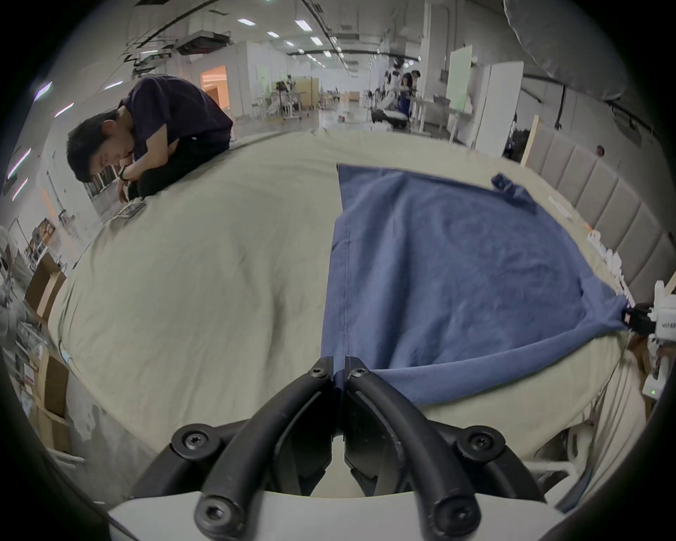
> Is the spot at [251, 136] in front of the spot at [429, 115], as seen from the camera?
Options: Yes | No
Yes
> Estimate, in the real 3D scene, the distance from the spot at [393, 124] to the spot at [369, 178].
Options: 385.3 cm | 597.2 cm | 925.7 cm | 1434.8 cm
385.3 cm
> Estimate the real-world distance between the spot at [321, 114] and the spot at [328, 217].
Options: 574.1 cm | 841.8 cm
574.1 cm
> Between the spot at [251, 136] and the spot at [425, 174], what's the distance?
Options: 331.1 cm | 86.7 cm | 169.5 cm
86.7 cm
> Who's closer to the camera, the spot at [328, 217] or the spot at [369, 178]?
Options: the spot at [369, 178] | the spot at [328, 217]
the spot at [328, 217]
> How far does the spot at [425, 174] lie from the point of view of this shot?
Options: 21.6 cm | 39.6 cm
39.6 cm
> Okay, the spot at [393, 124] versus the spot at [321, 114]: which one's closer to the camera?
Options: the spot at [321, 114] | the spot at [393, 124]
the spot at [393, 124]
